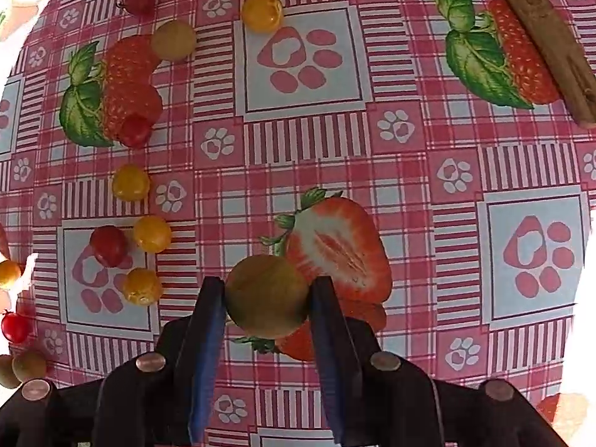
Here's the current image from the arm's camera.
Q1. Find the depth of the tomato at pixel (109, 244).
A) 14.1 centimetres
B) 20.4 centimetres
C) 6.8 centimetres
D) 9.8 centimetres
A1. B

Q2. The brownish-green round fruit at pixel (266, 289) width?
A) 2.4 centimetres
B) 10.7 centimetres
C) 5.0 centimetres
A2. A

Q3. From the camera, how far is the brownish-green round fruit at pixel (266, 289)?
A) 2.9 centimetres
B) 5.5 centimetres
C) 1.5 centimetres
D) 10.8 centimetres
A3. D

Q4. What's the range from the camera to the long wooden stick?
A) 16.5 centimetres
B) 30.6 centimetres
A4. A

